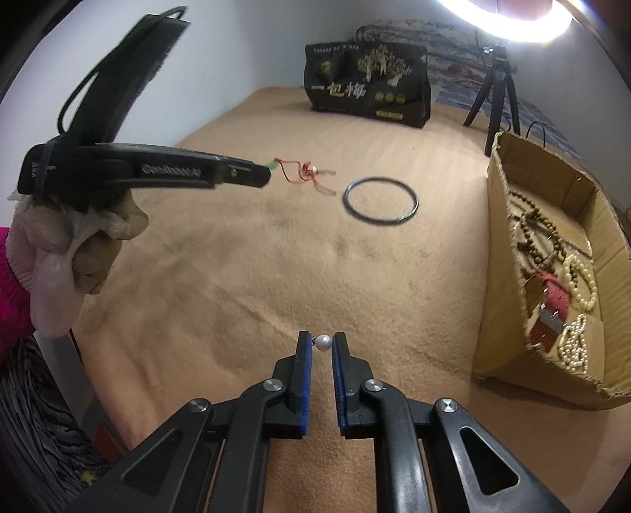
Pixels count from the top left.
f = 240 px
The surface at (333, 113) sits 38.3 cm from the camera.
Along the camera's viewing axis, the surface at (433, 162) is 25.3 cm out.
The depth of the surface at (286, 155) is 29.4 cm.
Of the surface at (346, 222) and the surface at (432, 364), the camera is farther from the surface at (346, 222).
